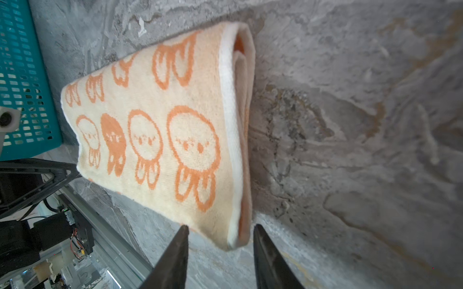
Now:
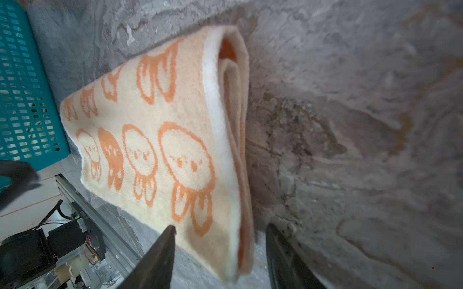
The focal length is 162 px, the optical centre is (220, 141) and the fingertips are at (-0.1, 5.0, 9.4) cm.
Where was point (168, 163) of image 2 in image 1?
[174, 147]
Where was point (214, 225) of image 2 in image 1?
[217, 200]
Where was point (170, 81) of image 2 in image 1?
[187, 67]
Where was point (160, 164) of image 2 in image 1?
[166, 148]
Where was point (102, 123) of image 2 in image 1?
[108, 109]
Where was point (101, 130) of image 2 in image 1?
[105, 116]
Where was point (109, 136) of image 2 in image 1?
[113, 122]
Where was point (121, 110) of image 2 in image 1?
[131, 95]
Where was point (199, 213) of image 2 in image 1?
[202, 191]
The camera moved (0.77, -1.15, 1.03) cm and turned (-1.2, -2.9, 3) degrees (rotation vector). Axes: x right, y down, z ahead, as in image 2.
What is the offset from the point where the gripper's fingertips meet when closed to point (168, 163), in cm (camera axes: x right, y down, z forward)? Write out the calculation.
Same point in image 1: (174, 147)
Lens distortion: small
With the camera's turn undone = (174, 147) rotated by (1.2, 2.9, -3) degrees = (183, 146)
Parallax in y = 146 − 163 = -17 px
Pixels from centre = 146 − 141 = 5 px
Depth = (focal length × move down − pixels from centre × move ahead) / parallax = (162 × (-1.15) − 5 × 1.03) / (-17) = (-186.3 − 5.15) / (-17) = -191.45 / (-17) = 11.3 cm
Right of the camera = (x − centre x) × depth / focal length = (168 − 220) × 11.3 / 162 = -3.6 cm
Down from the camera = (y − centre y) × depth / focal length = (163 − 141) × 11.3 / 162 = 1.5 cm
Offset = (right, down, depth) − fingertips = (-3.6, 1.5, 11.3) − (-0.1, 5.0, 9.4) = (-3.5, -3.5, 1.9) cm
Would closing now pinch that exact spot? no
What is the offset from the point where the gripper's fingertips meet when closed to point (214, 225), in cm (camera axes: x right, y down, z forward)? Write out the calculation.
Same point in image 1: (217, 200)
Lens distortion: small
With the camera's turn undone = (217, 200) rotated by (1.2, 2.9, -3) degrees = (228, 196)
Parallax in y = 196 − 225 = -29 px
Pixels from centre = 196 − 141 = 55 px
Depth = (focal length × move down − pixels from centre × move ahead) / parallax = (162 × (-1.15) − 55 × 1.03) / (-29) = (-186.3 − 56.65) / (-29) = -242.95 / (-29) = 8.4 cm
Right of the camera ≈ -0.3 cm
Down from the camera ≈ 4.0 cm
Offset = (right, down, depth) − fingertips = (-0.3, 4.0, 8.4) − (-0.1, 5.0, 9.4) = (-0.2, -1.0, -1.0) cm
Would closing now pinch that exact spot? maybe
